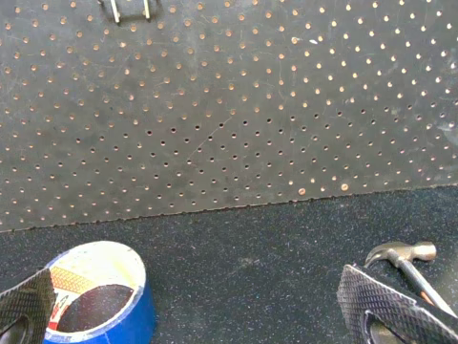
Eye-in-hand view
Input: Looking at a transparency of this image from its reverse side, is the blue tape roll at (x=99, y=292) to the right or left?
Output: Right.
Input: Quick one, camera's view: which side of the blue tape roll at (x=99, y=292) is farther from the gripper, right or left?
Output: Left.
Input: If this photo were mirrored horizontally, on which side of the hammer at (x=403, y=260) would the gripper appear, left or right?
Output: Right.
